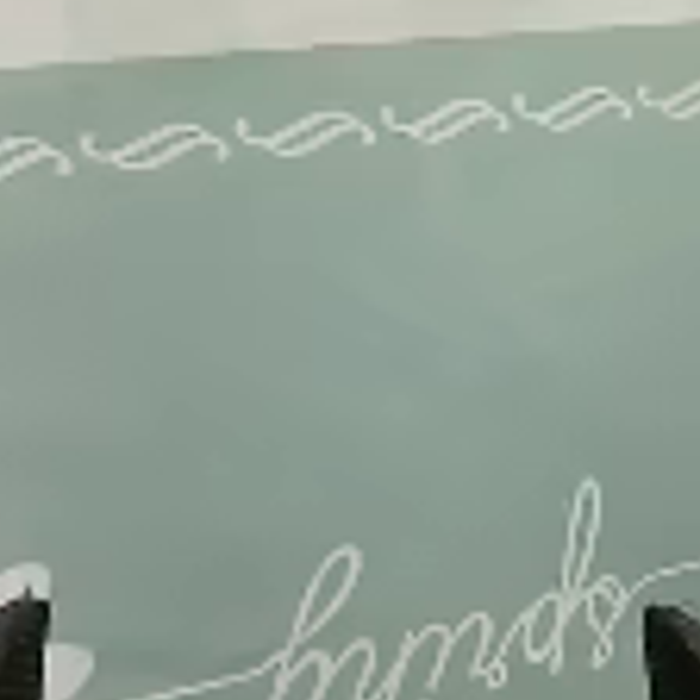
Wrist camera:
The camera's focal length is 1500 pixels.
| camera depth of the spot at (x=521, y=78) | 0.354 m |
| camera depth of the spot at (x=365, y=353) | 0.333 m |
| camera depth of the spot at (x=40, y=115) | 0.307 m |
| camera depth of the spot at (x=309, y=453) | 0.326 m |
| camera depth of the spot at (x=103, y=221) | 0.311 m |
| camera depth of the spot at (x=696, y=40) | 0.375 m |
